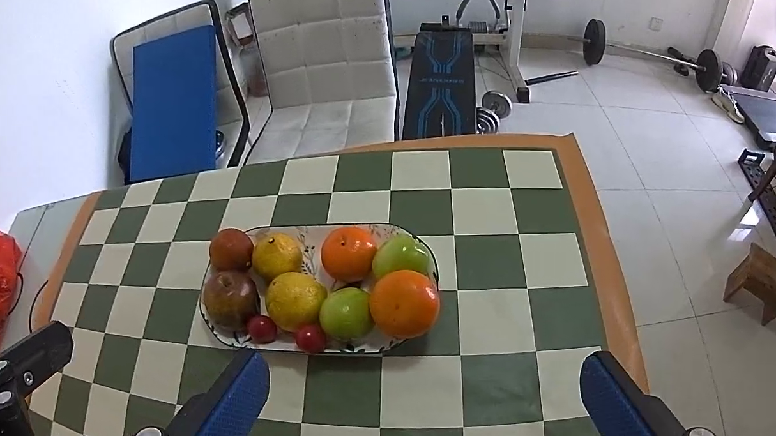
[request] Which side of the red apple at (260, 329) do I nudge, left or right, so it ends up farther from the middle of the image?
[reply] right
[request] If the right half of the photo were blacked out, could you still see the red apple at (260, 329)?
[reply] yes
